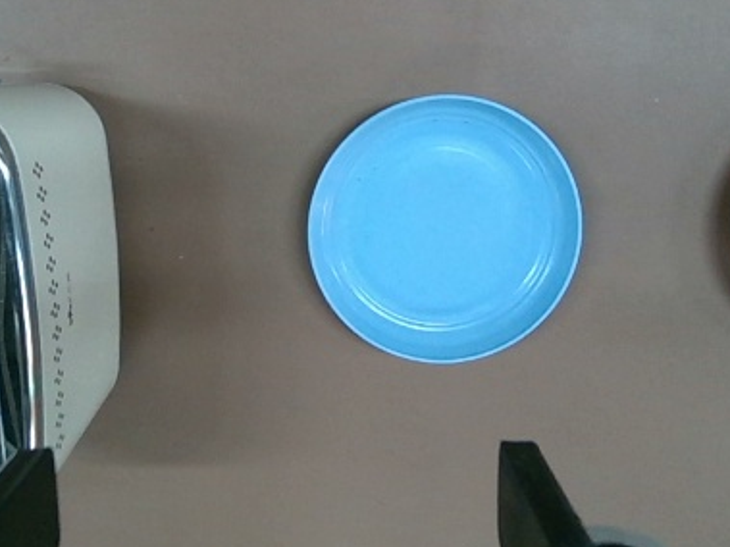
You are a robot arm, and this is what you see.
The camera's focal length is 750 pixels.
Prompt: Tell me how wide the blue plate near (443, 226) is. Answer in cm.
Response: Close to 20.0 cm.

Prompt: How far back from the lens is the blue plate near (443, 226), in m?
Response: Looks like 0.553 m.

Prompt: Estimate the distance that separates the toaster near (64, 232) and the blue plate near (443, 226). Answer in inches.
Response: Around 10.5 in.

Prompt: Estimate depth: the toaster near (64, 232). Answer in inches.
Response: About 17.0 in.

